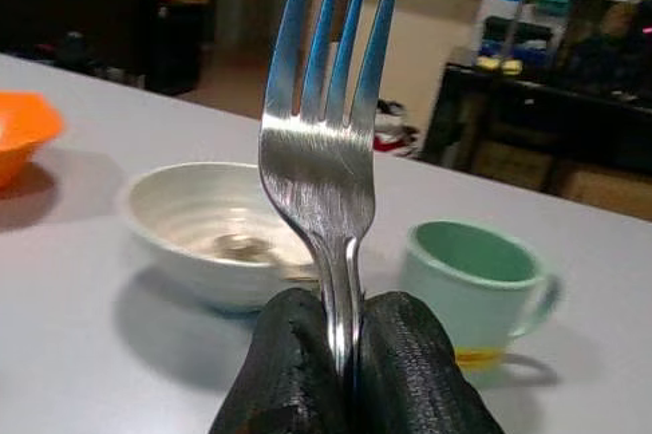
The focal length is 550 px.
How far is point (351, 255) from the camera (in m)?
0.107
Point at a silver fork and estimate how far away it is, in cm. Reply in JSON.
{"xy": [316, 158], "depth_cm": 11.7}
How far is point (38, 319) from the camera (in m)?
0.318
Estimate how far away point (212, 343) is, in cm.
32.4
